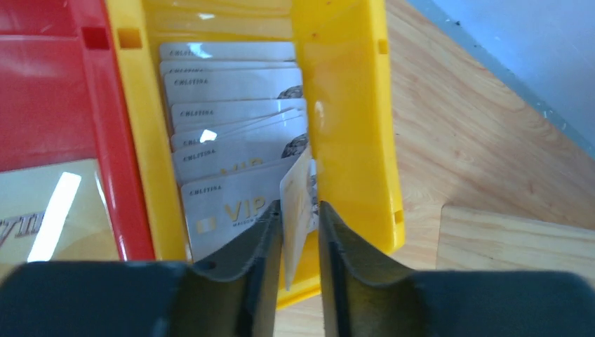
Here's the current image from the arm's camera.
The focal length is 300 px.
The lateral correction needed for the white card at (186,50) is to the left.
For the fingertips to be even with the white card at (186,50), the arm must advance 0.082 m.
